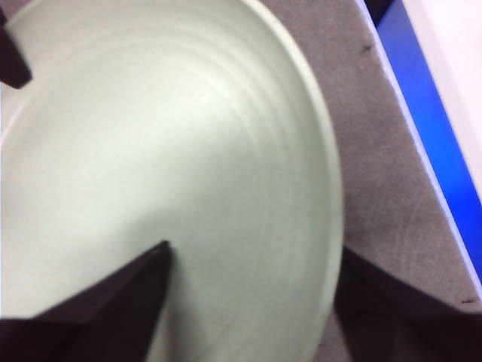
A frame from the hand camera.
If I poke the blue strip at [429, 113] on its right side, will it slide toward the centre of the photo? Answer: yes
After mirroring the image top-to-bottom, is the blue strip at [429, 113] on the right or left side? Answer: right
